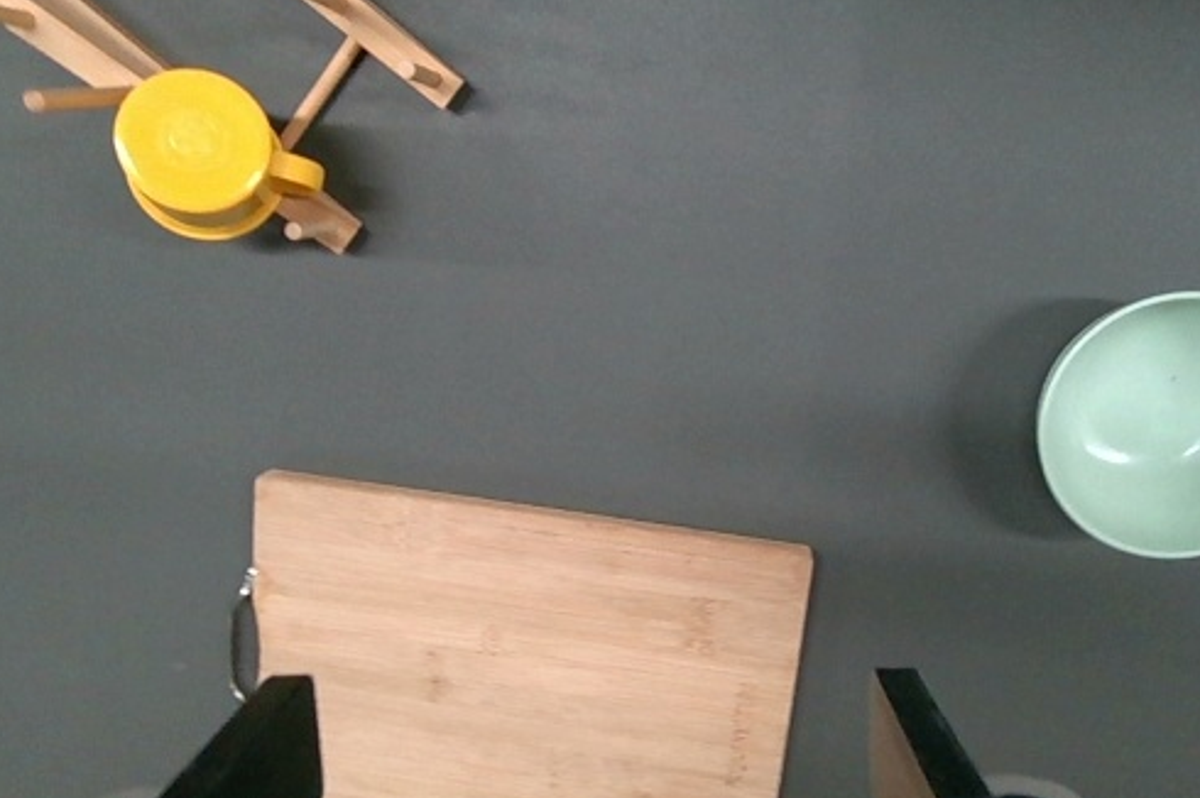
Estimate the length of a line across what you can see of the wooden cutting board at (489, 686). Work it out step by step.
Actual size ≈ 32.8 cm
Edge pixels: (260, 654), (788, 730)
Apparent size = √((788 - 260)² + (730 - 654)²) = 533 px
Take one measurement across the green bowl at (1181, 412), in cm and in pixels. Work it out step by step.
Actual size ≈ 13.4 cm
Edge pixels: (1182, 292), (1182, 556)
Apparent size = 556 - 292 = 264 px
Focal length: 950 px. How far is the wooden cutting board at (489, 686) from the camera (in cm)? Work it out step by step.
Depth = focal length · actual size / apparent size = 950 · 32.8 / 533 = 58.5 cm
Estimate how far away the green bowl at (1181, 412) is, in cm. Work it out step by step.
Depth = focal length · actual size / apparent size = 950 · 13.4 / 264 = 48.2 cm
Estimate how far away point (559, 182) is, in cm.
52.5
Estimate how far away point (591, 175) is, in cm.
52.2
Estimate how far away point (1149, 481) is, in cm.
50.7
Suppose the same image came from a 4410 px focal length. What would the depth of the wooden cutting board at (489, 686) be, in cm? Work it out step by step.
Depth = focal length · actual size / apparent size = 4410 · 32.8 / 533 = 271.4 cm
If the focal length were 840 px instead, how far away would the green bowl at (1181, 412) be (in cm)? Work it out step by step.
Depth = focal length · actual size / apparent size = 840 · 13.4 / 264 = 42.6 cm
